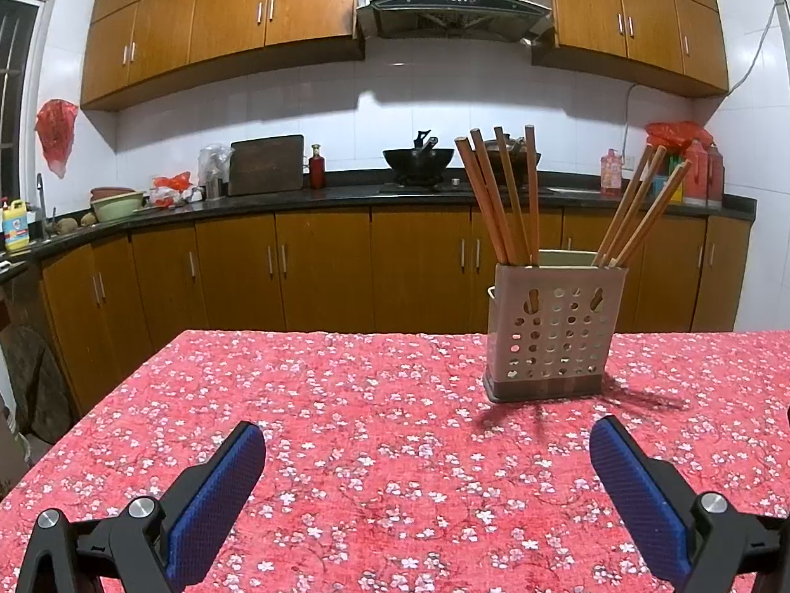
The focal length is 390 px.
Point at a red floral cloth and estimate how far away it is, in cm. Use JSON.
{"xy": [427, 546], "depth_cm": 22.1}
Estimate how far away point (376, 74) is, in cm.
174.2
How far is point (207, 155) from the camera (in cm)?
170.6
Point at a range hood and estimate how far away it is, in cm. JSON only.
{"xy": [455, 1], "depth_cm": 126.5}
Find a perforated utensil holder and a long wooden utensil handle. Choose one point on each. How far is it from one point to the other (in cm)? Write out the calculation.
Perforated utensil holder: pixel (554, 313), depth ≈ 35.6 cm
Long wooden utensil handle: pixel (466, 150), depth ≈ 27.4 cm
Offset in the image plane ≈ 15.2 cm
Depth offset = 35.6 - 27.4 = 8.2 cm
Straight-line distance = √(offset in the image plane² + depth offset²) = √(15.2² + 8.2²) = 17.3 cm
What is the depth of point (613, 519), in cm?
23.0
